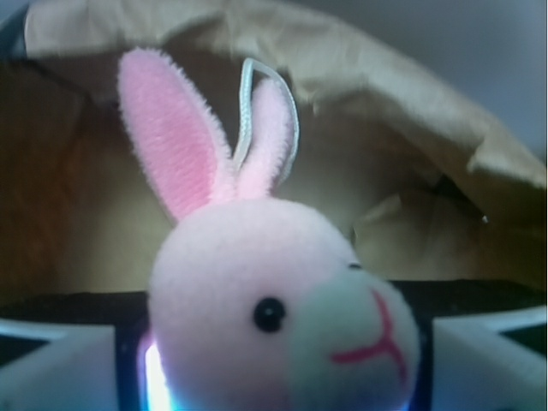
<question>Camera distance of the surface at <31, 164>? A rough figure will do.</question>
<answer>Somewhere near 0.16 m.</answer>
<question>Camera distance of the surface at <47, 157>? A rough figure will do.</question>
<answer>Somewhere near 0.17 m.</answer>
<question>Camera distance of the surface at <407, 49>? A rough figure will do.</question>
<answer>Somewhere near 0.18 m.</answer>
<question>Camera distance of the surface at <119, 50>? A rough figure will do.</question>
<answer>Somewhere near 0.08 m.</answer>
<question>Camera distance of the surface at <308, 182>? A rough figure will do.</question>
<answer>Somewhere near 0.19 m.</answer>
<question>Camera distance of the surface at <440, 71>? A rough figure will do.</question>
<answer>Somewhere near 0.18 m.</answer>
